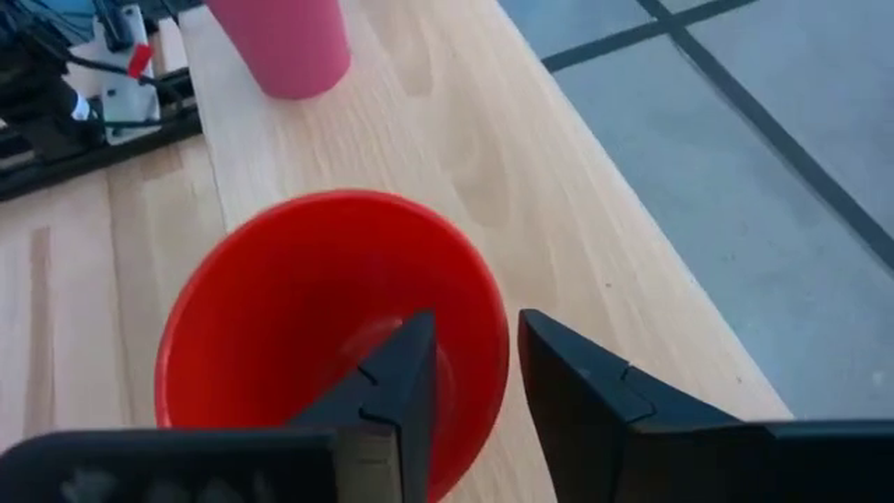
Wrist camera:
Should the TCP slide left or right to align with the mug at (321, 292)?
Left
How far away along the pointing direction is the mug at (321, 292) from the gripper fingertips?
0.040 m
